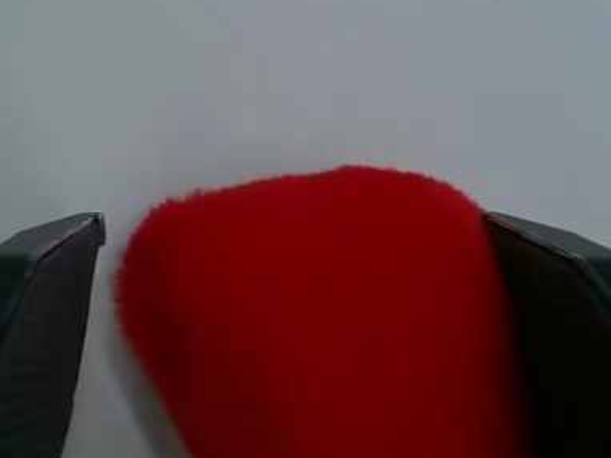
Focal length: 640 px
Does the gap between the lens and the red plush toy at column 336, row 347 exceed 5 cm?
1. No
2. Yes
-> 2.
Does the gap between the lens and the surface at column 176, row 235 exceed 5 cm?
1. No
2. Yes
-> 2.
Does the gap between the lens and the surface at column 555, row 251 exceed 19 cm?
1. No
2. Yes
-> 1.
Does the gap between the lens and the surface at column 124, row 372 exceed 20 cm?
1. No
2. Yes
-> 1.
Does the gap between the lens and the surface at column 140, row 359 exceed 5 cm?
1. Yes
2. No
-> 1.
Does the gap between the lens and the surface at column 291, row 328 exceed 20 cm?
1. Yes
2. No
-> 2.
